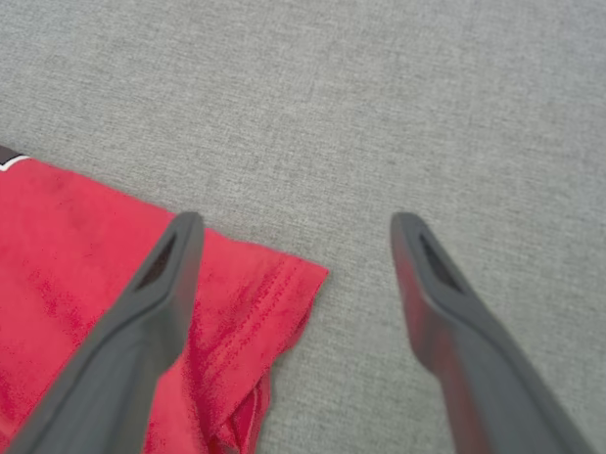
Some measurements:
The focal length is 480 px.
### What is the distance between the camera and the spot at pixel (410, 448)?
The spot at pixel (410, 448) sits about 18.6 cm away.

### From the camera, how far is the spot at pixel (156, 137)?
22.4 cm from the camera.

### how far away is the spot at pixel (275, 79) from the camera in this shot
23.1 cm from the camera.

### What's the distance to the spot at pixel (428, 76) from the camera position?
The depth is 23.0 cm.

